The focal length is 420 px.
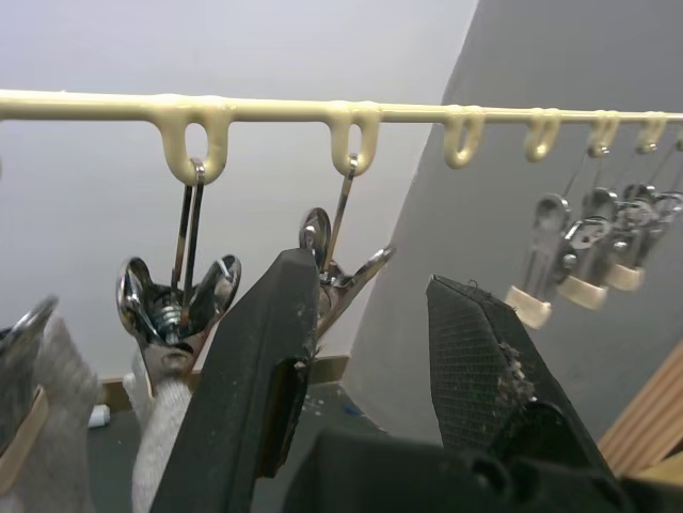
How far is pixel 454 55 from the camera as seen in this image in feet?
2.594

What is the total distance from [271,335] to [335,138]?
7.1cm

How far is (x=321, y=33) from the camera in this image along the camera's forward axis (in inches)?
25.93

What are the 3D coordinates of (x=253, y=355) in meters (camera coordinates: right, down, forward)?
(-0.013, 0.015, 0.064)

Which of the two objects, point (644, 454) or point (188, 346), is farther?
point (644, 454)

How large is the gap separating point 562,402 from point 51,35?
66.0 centimetres

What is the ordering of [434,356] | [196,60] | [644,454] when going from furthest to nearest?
[196,60], [644,454], [434,356]

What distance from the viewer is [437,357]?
0.091 m

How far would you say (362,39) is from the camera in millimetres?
694

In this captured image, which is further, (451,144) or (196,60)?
(196,60)

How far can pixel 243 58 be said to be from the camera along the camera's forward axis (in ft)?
2.064

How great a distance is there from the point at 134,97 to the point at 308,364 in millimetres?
65

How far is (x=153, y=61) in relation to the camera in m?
0.582

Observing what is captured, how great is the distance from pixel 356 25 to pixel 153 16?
30.7 centimetres

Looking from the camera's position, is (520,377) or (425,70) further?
(425,70)

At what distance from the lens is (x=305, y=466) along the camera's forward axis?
47 mm

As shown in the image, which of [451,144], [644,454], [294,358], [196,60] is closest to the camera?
[294,358]

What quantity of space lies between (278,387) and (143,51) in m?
0.645

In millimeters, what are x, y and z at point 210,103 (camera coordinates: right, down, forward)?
(-31, -37, 100)

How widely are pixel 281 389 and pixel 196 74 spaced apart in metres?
0.648

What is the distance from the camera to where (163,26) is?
1.825 ft

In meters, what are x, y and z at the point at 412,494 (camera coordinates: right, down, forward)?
(0.008, 0.025, 0.045)

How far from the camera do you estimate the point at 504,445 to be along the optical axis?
65mm
